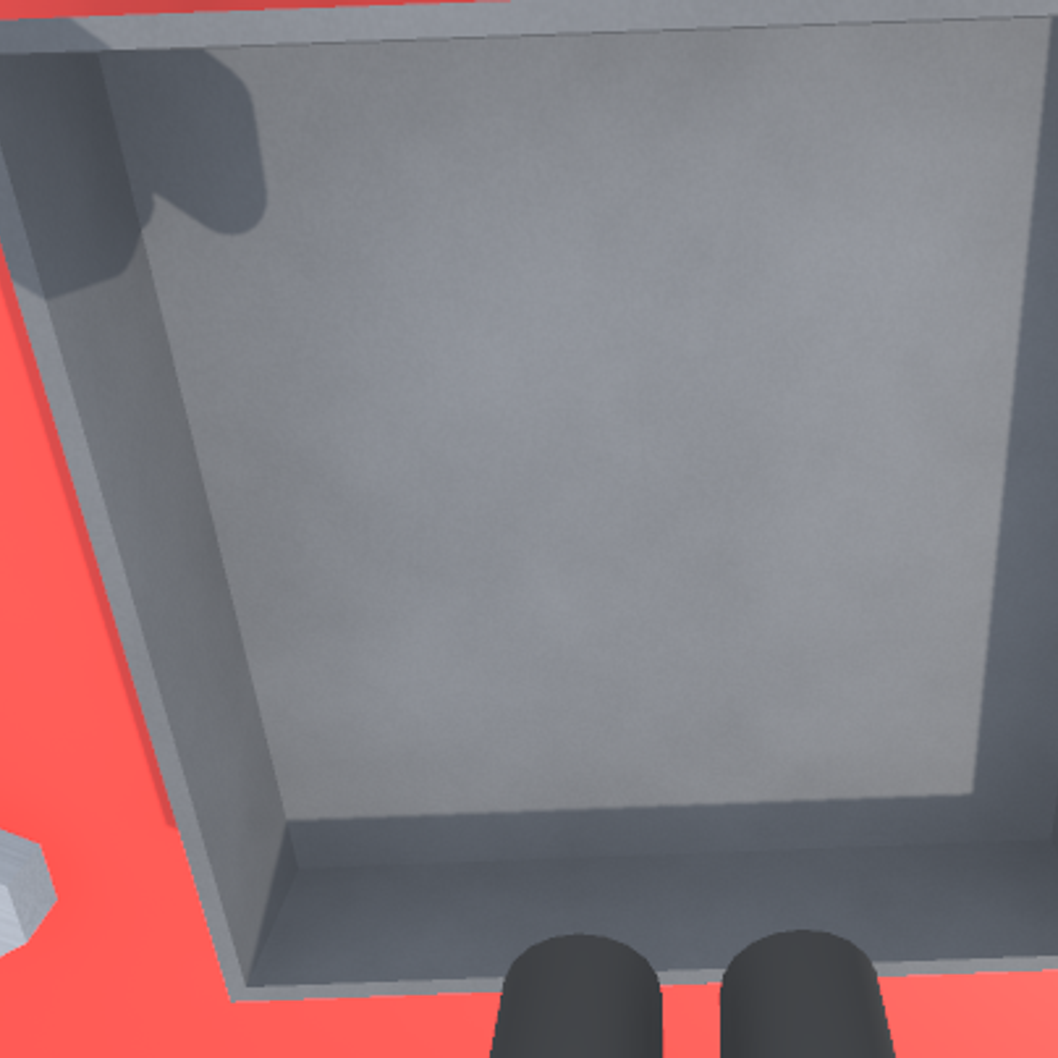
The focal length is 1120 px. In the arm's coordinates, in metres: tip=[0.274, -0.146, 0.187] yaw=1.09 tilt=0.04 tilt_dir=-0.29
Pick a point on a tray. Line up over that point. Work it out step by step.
Tray: at (645, 454)
Where the gripper would land: (676, 484)
Gap right in the image ≈ -0.005 m
Gap up in the image ≈ 0.006 m
Image right, in the arm's axes = (cos(yaw), sin(yaw)) = (cos(1.09), sin(1.09)) = (0.462, 0.887)
Image up, in the arm's axes = (-sin(yaw), cos(yaw)) = (-0.887, 0.462)
Move = gap right * image right + gap up * image up = -0.005 * (0.462, 0.887) + 0.006 * (-0.887, 0.462) = (-0.008, -0.002) m
Goal = tip + move = (0.274, -0.146) + (-0.008, -0.002) = (0.266, -0.148) m
Distance to move = sqrt((-0.008)^2 + (-0.002)^2) = 0.008 m
Lined up to begin with (within 0.02 m)? 0.008 < 0.02, so yes
